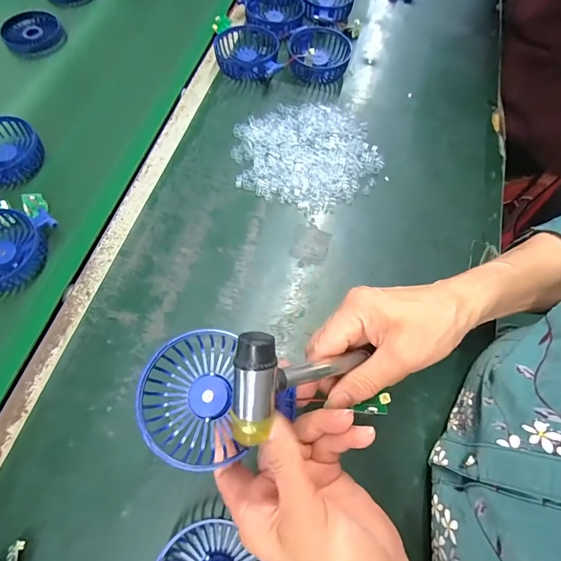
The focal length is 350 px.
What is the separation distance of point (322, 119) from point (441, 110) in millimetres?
172

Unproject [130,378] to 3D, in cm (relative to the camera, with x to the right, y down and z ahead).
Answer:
(-14.3, 9.4, 33.5)

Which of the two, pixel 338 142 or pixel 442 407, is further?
pixel 338 142

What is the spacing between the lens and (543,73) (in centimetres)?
51.7

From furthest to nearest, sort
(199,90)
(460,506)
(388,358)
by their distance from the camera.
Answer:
(199,90)
(460,506)
(388,358)

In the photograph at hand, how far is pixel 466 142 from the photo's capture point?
0.467 meters

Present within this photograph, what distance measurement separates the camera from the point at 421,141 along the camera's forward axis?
468 mm

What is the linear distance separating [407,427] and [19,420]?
1.179 feet

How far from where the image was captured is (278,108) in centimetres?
47.2

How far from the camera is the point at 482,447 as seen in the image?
24.8 cm

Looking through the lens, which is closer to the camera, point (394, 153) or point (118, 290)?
point (118, 290)

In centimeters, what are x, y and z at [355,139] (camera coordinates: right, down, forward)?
(9.8, -18.3, 45.8)

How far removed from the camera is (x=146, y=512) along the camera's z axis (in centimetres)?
29.4

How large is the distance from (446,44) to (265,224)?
0.436 metres

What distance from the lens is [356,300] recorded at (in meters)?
0.236

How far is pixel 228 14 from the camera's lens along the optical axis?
1.820 feet

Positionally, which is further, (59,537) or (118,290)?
(118,290)

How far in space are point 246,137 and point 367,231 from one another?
0.644 ft

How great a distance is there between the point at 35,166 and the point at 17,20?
11.11 inches

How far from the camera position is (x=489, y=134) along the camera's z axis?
18.70 inches

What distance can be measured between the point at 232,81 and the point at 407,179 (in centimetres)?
27.5

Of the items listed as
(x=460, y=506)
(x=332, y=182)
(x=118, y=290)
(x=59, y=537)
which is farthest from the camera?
(x=332, y=182)

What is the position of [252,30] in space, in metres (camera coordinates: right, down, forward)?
(-0.041, -0.361, 0.508)
